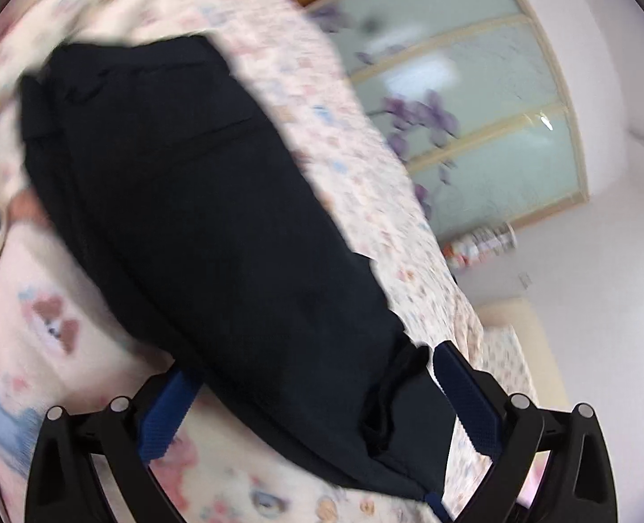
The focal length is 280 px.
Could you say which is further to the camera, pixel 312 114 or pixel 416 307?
pixel 416 307

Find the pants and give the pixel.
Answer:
(216, 228)

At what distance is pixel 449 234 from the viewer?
2.307m

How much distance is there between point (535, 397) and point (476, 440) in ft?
4.561

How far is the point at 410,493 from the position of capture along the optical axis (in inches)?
8.79

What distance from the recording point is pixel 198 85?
0.131 meters

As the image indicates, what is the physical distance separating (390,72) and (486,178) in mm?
1171

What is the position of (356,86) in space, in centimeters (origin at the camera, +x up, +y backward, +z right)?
(133.4, -176.4, 26.1)

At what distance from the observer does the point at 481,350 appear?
3.684ft

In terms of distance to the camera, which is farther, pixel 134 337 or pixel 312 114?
pixel 312 114

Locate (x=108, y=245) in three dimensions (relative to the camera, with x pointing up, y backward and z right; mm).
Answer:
(6, -76, -77)

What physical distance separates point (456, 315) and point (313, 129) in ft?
3.669

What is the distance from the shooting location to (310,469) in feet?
0.428

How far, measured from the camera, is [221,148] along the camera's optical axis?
139 mm

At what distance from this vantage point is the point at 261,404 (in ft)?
0.364

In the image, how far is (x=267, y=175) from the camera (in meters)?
0.169

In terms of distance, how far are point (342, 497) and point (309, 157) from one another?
364 millimetres
